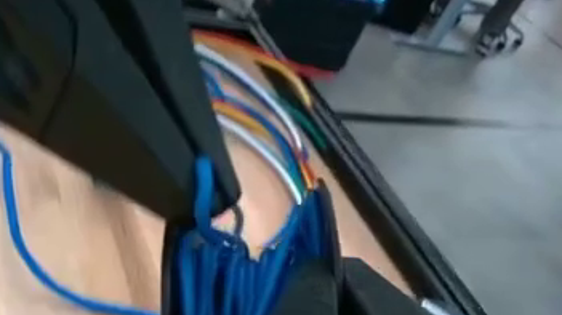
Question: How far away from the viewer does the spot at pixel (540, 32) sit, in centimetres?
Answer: About 442.9 cm.

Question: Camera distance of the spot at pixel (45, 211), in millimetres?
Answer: About 315 mm.

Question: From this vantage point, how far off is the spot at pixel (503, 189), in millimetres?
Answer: About 2241 mm.

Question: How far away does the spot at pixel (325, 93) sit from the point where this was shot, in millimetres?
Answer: About 2276 mm.

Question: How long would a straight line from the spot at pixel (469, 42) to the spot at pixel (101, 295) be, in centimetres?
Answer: About 362.1 cm.

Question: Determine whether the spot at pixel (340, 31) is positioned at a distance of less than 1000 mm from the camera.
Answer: No.

